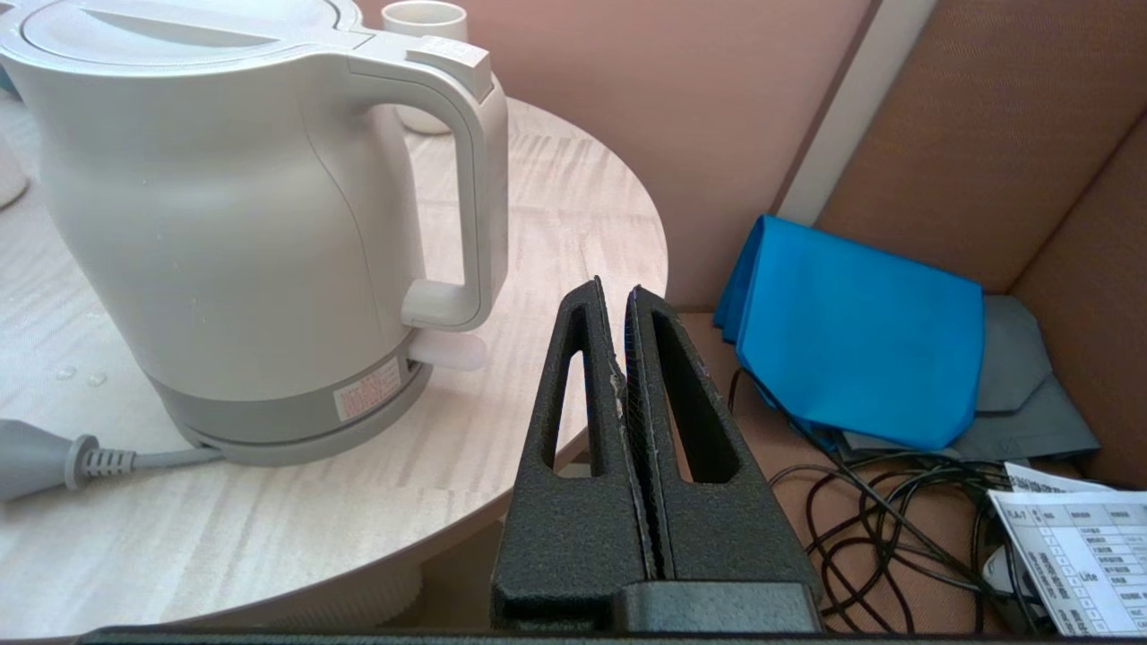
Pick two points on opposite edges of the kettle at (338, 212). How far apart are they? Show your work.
Real span ~ 15.5 cm
Edge pixels: (64, 241), (507, 195)
Span in the image = sqrt((507 - 64)**2 + (241 - 195)**2) = 445 px
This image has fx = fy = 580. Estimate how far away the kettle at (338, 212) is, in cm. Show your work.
Depth = focal length * real span / span in the image = 580 * 15.5 / 445 = 20.2 cm
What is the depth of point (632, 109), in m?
0.709
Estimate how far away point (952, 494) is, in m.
0.638
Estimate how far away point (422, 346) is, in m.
0.291
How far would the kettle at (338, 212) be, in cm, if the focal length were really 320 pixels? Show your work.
Depth = focal length * real span / span in the image = 320 * 15.5 / 445 = 11.1 cm
